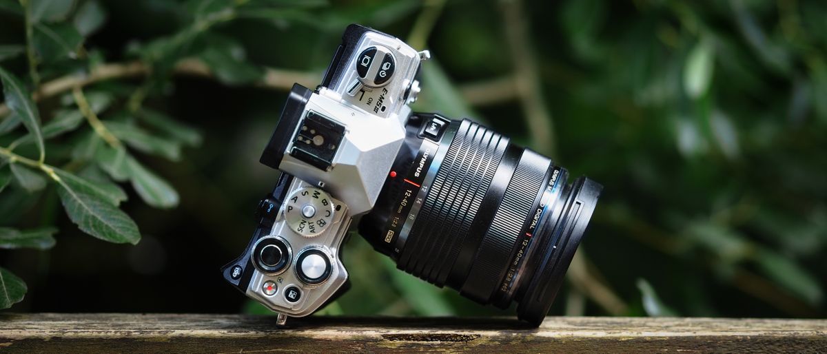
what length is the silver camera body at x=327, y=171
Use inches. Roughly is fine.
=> 5 in
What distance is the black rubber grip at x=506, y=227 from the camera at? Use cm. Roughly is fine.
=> 41 cm
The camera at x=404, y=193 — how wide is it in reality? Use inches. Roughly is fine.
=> 5 in
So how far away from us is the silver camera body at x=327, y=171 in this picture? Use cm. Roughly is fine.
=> 40 cm
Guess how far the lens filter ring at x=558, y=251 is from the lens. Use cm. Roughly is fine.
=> 41 cm
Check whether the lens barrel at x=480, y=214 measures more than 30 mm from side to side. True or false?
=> true
